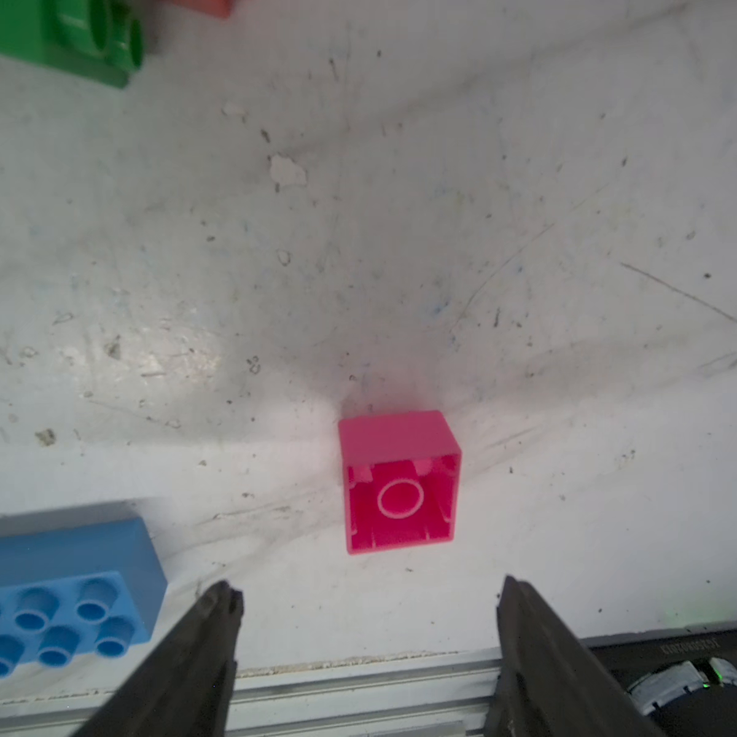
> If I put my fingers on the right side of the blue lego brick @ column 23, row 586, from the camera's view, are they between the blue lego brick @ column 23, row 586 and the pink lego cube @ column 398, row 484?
Yes.
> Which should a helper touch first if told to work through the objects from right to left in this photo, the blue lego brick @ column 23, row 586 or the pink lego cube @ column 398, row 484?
The pink lego cube.
